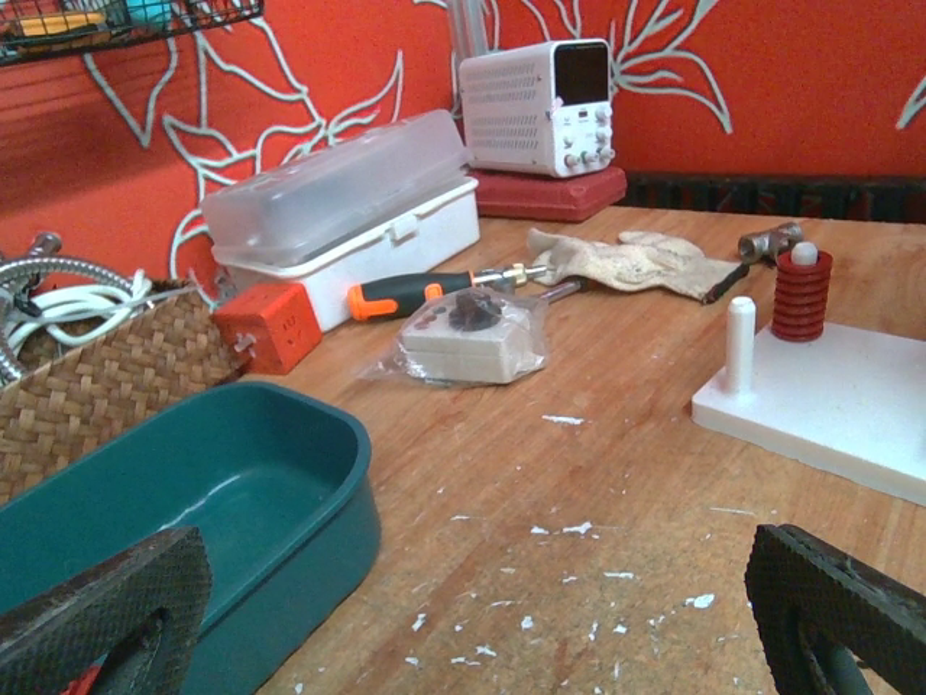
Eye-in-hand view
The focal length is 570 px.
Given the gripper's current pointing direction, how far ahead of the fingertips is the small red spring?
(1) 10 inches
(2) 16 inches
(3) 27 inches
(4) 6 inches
1
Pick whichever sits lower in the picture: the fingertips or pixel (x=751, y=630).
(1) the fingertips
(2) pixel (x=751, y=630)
2
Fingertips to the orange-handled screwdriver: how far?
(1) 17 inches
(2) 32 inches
1
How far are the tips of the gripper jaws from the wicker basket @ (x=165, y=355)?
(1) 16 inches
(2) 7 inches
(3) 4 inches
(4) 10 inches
1
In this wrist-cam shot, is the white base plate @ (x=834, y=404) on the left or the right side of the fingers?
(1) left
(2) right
2
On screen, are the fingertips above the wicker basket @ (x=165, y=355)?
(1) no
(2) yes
1
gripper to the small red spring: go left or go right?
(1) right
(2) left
1
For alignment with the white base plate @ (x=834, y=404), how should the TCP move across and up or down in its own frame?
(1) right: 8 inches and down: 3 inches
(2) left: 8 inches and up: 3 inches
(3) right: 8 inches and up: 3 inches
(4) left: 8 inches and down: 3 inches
1
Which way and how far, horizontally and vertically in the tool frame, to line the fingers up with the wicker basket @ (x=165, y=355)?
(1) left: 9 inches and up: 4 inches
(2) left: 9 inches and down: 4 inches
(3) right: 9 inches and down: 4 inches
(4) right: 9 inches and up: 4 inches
2
